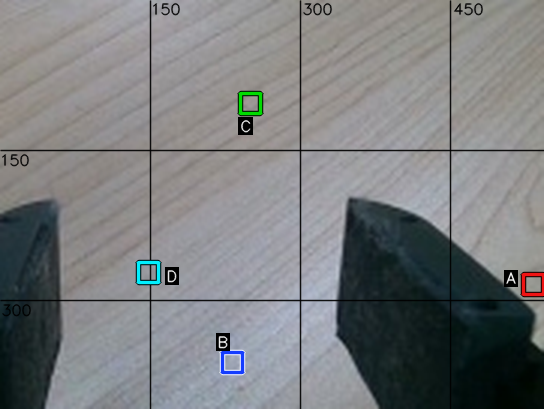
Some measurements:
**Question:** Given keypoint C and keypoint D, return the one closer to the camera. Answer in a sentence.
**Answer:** It looks like keypoint D is nearer.

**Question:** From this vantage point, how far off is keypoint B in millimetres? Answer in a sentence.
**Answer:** Keypoint B sits about 150 millimeters away.

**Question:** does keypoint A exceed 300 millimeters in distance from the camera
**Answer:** no

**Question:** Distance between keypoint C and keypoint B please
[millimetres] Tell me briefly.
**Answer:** Roughly 78 millimeters in a straight line.

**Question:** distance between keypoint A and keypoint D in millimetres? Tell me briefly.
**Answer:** Just about 92 millimeters.

